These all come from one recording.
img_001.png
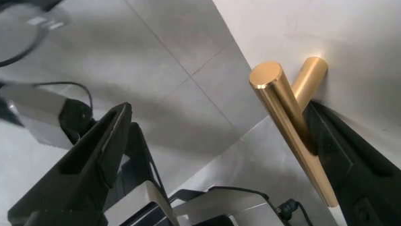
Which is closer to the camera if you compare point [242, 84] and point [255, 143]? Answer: Point [242, 84] is closest.
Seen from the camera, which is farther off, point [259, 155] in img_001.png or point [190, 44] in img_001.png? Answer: Point [259, 155] in img_001.png is farther.
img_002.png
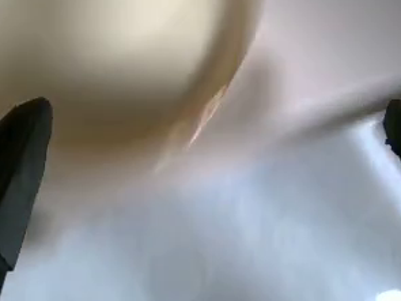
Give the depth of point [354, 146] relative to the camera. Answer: 57.8 cm from the camera.
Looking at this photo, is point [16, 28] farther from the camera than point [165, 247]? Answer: no
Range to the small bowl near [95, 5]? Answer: Estimated at 21.2 cm.
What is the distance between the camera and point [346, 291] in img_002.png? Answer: The camera is 57.9 cm from point [346, 291] in img_002.png.
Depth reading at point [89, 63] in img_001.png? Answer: About 57.2 cm from the camera.
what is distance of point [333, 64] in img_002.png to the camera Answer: Looks like 19.5 cm.
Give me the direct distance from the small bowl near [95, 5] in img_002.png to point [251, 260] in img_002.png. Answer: Straight line: 45.5 cm.
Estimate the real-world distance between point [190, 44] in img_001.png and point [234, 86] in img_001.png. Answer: Estimated: 21.7 cm.
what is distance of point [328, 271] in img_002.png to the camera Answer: About 58.2 cm from the camera.
